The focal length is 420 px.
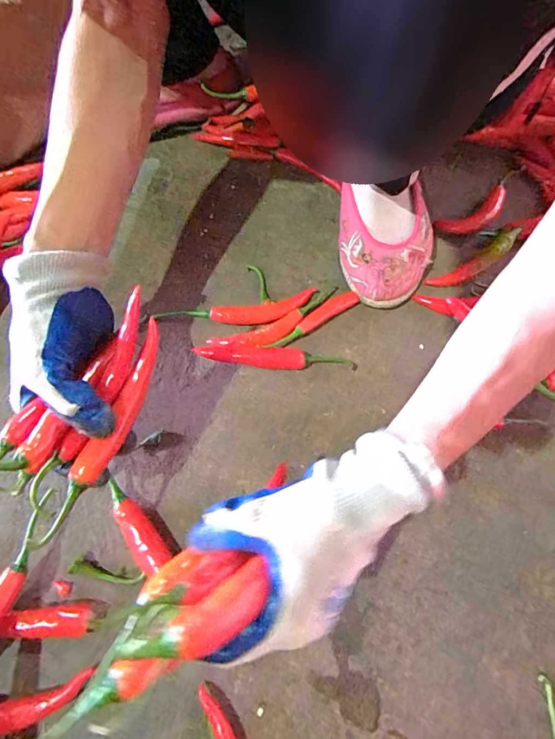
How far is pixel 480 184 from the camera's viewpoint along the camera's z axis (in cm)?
49.8

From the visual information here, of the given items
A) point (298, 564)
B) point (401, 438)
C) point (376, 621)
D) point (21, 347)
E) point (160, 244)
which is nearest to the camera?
point (298, 564)

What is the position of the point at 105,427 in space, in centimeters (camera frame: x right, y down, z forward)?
(-11.6, 3.8, 28.7)

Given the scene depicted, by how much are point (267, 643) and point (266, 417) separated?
0.634 feet

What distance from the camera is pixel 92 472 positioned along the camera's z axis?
289mm

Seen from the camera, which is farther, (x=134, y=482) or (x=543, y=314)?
(x=134, y=482)

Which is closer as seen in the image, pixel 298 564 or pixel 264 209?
pixel 298 564

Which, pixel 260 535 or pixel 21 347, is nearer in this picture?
pixel 260 535

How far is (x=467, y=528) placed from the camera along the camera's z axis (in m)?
0.349

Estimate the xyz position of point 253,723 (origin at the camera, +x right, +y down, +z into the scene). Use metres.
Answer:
(-0.017, 0.243, 0.299)

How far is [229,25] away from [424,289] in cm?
36.2

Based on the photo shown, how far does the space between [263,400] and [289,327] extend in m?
0.076

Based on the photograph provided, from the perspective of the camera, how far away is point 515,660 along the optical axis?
31.5 cm

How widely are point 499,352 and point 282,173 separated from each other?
35.1cm

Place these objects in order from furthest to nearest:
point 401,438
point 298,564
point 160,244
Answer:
point 160,244 → point 401,438 → point 298,564

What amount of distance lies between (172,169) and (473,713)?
0.581m

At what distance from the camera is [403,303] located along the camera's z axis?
43.1 cm

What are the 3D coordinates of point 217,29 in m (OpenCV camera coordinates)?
(-0.065, -0.375, 0.455)

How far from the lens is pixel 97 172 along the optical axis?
0.312m

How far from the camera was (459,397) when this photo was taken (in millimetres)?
257

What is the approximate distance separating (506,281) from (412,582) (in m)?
0.237

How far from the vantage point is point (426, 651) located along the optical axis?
1.037ft

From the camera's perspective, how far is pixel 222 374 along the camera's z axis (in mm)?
407
